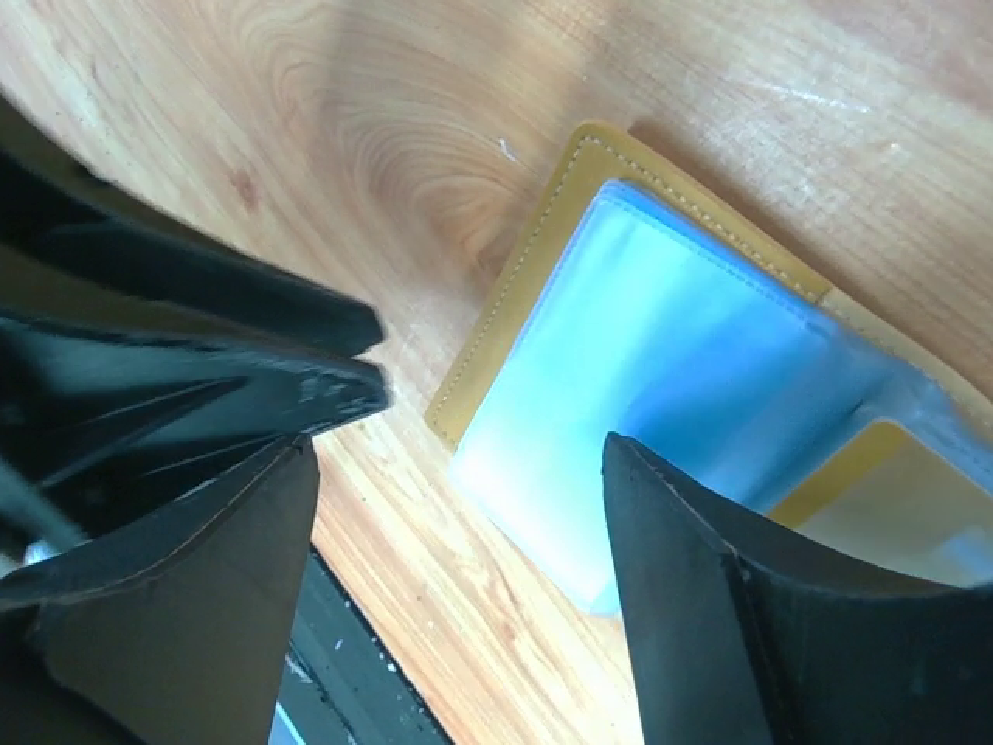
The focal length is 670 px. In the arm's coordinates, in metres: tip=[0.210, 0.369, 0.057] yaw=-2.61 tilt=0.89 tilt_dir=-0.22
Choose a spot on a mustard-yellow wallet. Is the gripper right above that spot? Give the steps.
Mustard-yellow wallet: at (664, 334)
Going straight down, the gripper lands at: (512, 412)
Gap right in the picture: about 0.039 m
Gap up in the picture: about 0.027 m
Picture right, in the arm's axes = (cos(yaw), sin(yaw)) = (cos(-2.61), sin(-2.61)) = (-0.862, -0.507)
Picture up, in the arm's axes = (-sin(yaw), cos(yaw)) = (0.507, -0.862)
Move = gap right * picture right + gap up * picture up = 0.039 * (-0.862, -0.507) + 0.027 * (0.507, -0.862) = (-0.020, -0.043) m
Target = tip + move = (0.210, 0.369) + (-0.020, -0.043) = (0.190, 0.326) m
Distance to move = sqrt((-0.020)^2 + (-0.043)^2) = 0.047 m
Lined up (within 0.02 m)? 0.047 >= 0.02, so no
